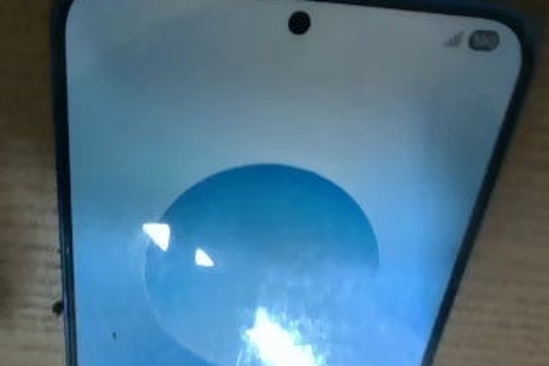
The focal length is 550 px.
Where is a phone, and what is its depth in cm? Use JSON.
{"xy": [283, 113], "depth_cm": 9.3}
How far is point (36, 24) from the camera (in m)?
0.092
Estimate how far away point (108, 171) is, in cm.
9.8
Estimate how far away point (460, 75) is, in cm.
9.0
